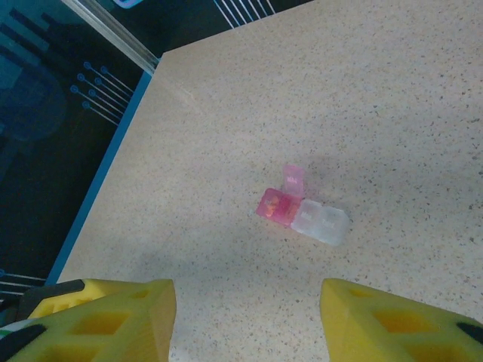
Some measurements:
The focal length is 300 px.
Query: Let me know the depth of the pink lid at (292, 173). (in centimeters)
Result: 35.8 centimeters
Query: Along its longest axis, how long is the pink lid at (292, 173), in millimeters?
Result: 39 millimeters
